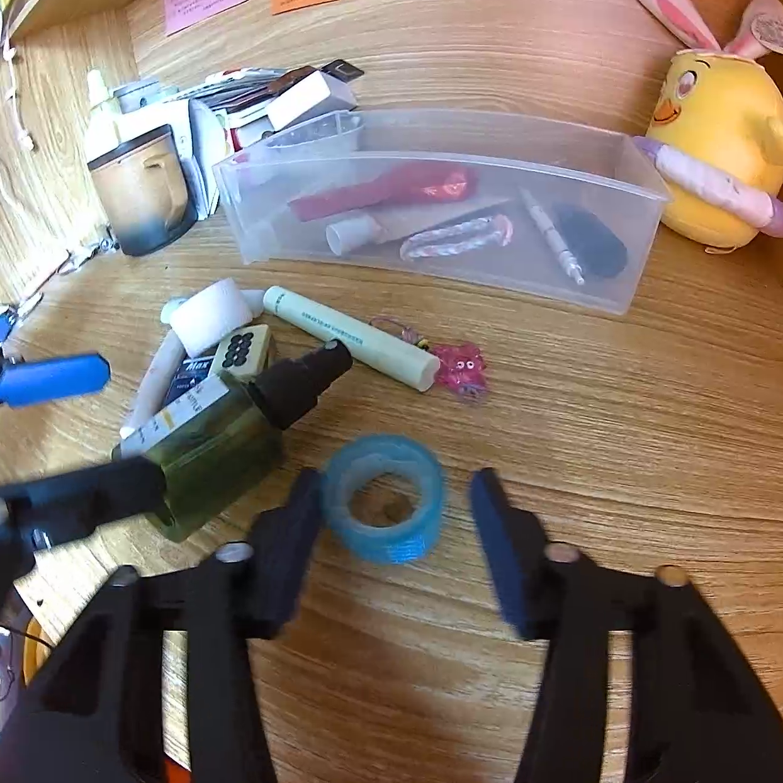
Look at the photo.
- Quick check: width of the pink charm seen at (462, 367)? A rough figure will do.
- 0.02 meters
- From the camera's point of view, which is nearer: the blue tape roll seen at (375, 455) or the pale green tube seen at (386, 353)?
- The blue tape roll
- Estimate the true distance between the brown mug seen at (141, 185) and the pale green tube seen at (386, 353). A rough figure will do.
- 0.29 meters
